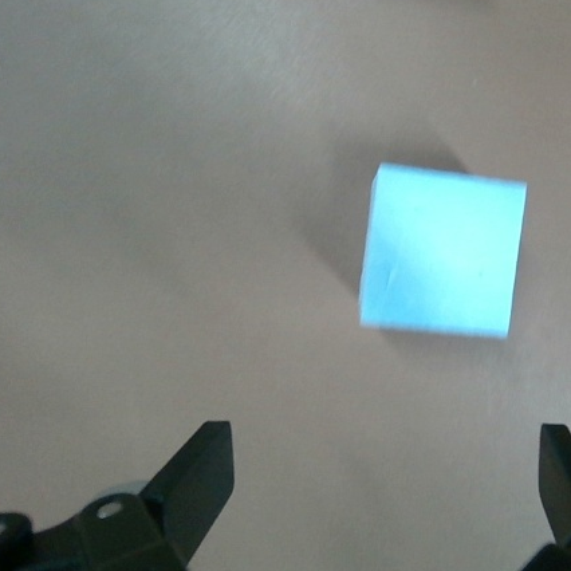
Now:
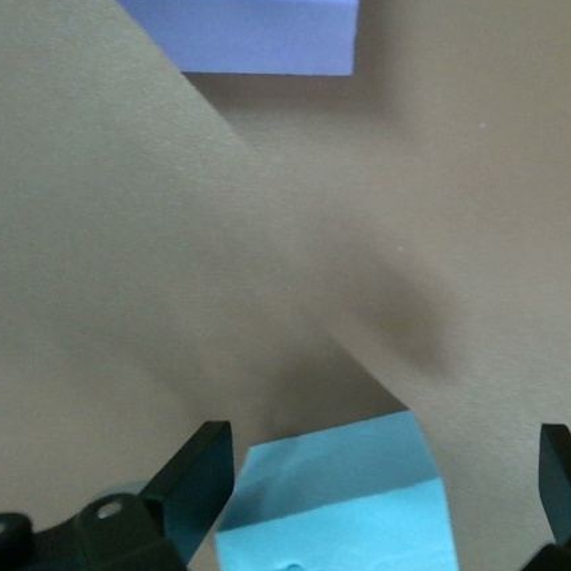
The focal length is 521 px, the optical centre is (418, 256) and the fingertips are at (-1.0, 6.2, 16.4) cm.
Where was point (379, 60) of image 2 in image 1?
out of view
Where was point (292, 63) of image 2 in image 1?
out of view
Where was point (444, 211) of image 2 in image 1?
[507, 60]
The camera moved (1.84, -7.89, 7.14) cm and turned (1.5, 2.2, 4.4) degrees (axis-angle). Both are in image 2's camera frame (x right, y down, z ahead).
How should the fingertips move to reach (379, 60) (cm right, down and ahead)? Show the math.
Same point in image 1: out of view, so can't triangulate
Depth ≈ 19.1 cm
Right of the camera = (x − centre x) × depth / focal length = (379 − 418) × 19.1 / 521 = -1.4 cm
Down from the camera = (y − centre y) × depth / focal length = (60 − 256) × 19.1 / 521 = -7.2 cm
Offset = (right, down, depth) − fingertips = (-1.4, -7.2, 19.1) − (-1.0, 6.2, 16.4) = (-0.4, -13.4, 2.7) cm
Is that point where the fingertips would close? no
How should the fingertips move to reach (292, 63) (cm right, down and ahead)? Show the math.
Same point in image 1: out of view, so can't triangulate
Depth ≈ 17.5 cm
Right of the camera = (x − centre x) × depth / focal length = (292 − 418) × 17.5 / 521 = -4.2 cm
Down from the camera = (y − centre y) × depth / focal length = (63 − 256) × 17.5 / 521 = -6.5 cm
Offset = (right, down, depth) − fingertips = (-4.2, -6.5, 17.5) − (-1.0, 6.2, 16.4) = (-3.2, -12.7, 1.1) cm
Is that point where the fingertips would close? no
